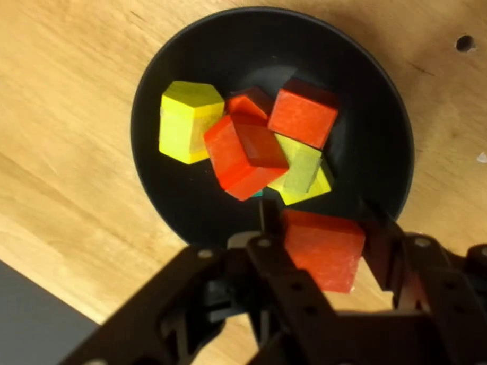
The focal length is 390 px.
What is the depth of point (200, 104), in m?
0.232
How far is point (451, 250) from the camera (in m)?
0.298
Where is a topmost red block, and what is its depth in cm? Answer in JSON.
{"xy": [245, 157], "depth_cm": 21.9}
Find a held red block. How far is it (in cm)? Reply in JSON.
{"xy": [324, 252], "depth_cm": 15.7}
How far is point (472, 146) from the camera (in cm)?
25.9
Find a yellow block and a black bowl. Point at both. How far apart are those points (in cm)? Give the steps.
Yellow block: pixel (189, 122), depth ≈ 23.2 cm
Black bowl: pixel (380, 132), depth ≈ 23.5 cm
Offset in the image plane ≈ 11.5 cm
Depth offset = 23.5 − 23.2 = 0.3 cm
Straight-line distance = √(offset in the image plane² + depth offset²) = √(11.5² + 0.3²) = 11.5 cm
